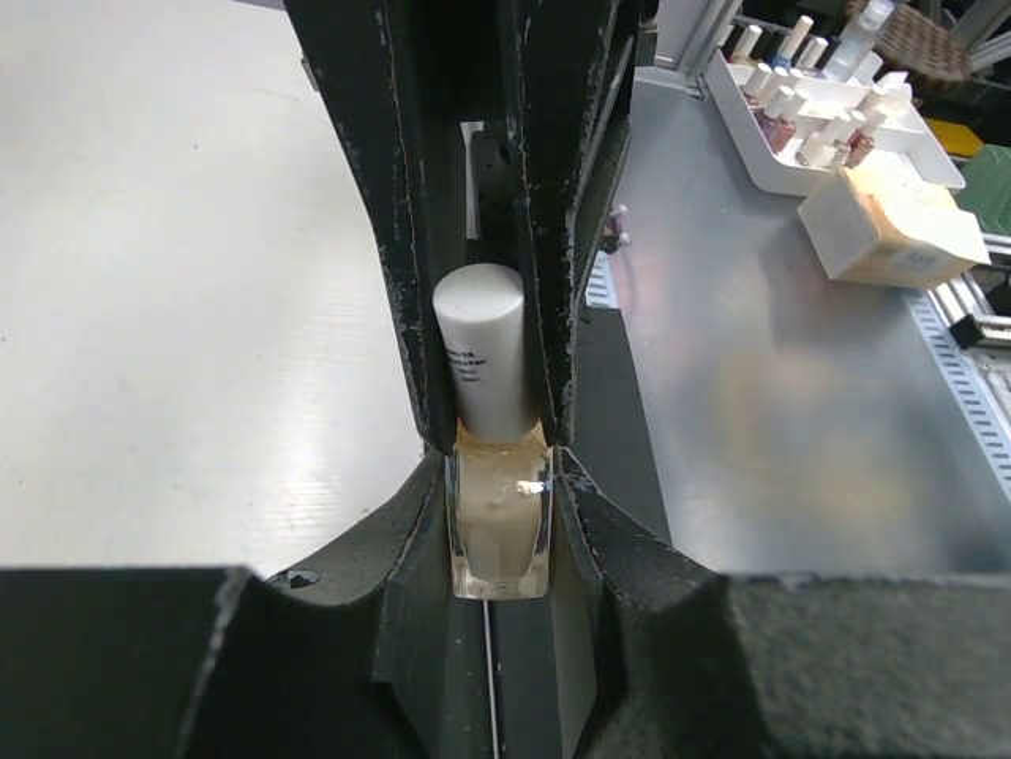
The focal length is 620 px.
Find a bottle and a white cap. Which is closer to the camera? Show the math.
Bottle: at (858, 38), depth ≈ 73.5 cm
White cap: at (479, 299), depth ≈ 9.7 cm
Depths: 9.7 < 73.5
Answer: white cap
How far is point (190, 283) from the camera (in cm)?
42.8
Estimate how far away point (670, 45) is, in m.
0.733
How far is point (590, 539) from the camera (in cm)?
9.2
